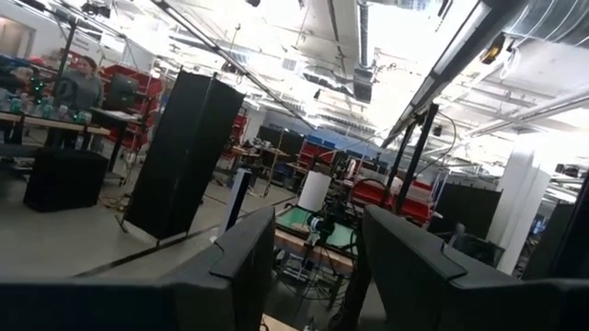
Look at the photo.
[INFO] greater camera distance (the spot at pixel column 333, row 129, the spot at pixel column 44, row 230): the spot at pixel column 333, row 129
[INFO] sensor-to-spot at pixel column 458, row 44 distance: 1.97 m
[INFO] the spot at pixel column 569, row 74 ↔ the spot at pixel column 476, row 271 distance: 4.46 m
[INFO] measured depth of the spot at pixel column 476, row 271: 0.06 m
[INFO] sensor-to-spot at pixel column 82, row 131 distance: 3.23 m
